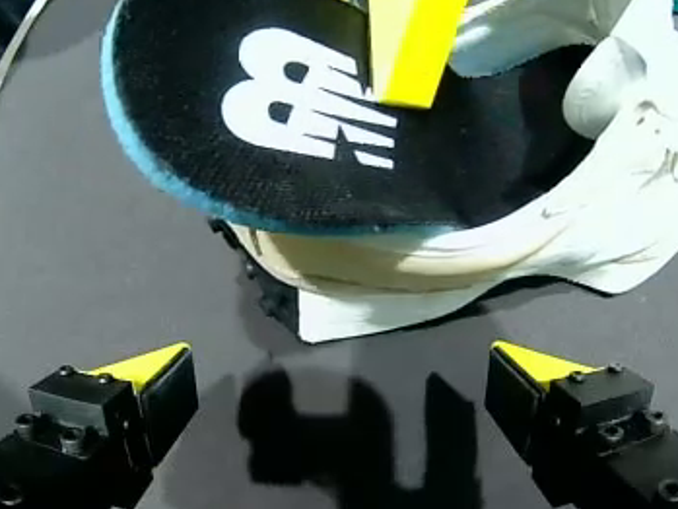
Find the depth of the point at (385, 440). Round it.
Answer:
Approximately 16 centimeters.
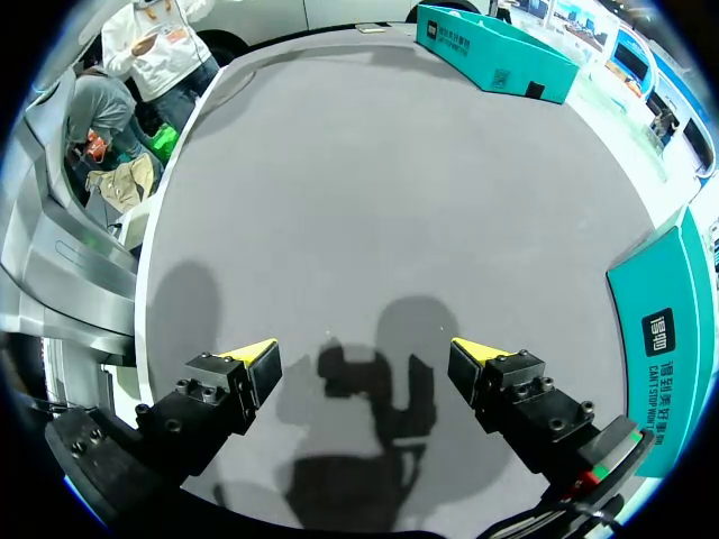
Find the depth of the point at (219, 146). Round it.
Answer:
Approximately 32 centimeters.
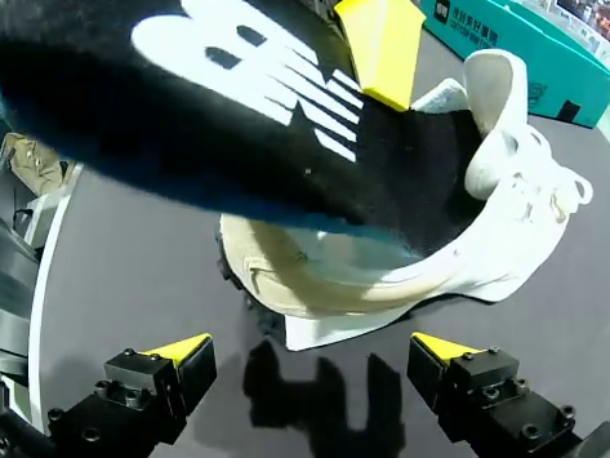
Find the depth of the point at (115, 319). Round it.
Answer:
Approximately 18 centimeters.
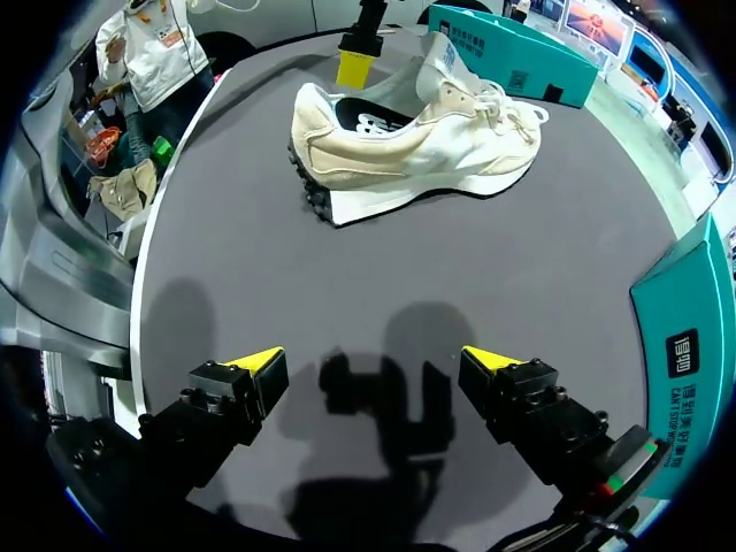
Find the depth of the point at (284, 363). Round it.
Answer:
Approximately 10 centimeters.
